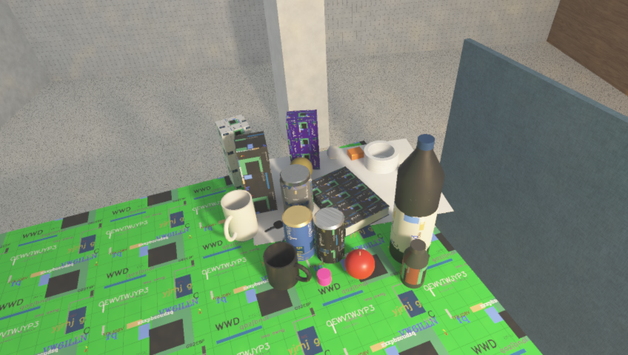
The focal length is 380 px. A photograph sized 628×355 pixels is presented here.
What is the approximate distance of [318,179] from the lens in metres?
1.035

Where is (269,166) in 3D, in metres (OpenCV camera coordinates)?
(-0.107, -0.026, 0.902)

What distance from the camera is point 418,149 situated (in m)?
0.678

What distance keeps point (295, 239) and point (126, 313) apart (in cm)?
38.5

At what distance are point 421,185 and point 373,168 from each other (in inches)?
15.57

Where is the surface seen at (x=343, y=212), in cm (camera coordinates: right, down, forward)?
(7.4, 8.7, 93.2)

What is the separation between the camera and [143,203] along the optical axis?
3.447 ft

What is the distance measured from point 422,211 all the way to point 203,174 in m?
2.099

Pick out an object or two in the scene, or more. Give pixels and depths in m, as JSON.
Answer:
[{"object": "box", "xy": [304, 136], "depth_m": 1.041}, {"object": "book", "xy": [349, 199], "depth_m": 0.967}, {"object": "ball", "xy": [333, 152], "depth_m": 1.122}, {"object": "bottle", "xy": [416, 197], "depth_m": 0.708}]

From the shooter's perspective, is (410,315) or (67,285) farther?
(67,285)

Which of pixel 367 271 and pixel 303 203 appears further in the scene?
pixel 303 203

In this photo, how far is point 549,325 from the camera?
3.611 ft

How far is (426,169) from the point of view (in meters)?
0.682

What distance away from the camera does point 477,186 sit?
1.253 meters

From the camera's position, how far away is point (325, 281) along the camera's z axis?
2.624 ft

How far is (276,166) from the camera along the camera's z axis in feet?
3.741

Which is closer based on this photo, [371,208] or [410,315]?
[410,315]

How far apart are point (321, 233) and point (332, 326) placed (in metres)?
0.184
